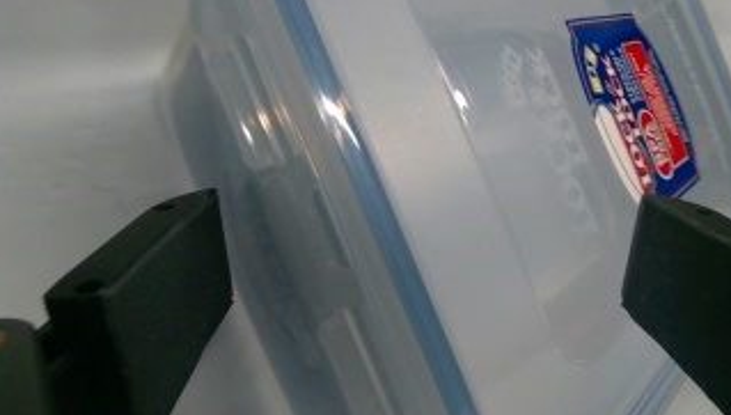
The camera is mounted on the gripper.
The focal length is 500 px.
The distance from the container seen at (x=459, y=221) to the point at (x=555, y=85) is 4.4 cm.
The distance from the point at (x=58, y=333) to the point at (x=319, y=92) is 4.6 cm.
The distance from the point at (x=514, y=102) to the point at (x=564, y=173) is 1.8 cm.
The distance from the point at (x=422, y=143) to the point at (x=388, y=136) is 0.6 cm.
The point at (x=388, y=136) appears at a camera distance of 7.6 cm.
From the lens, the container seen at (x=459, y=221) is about 7.9 cm away.
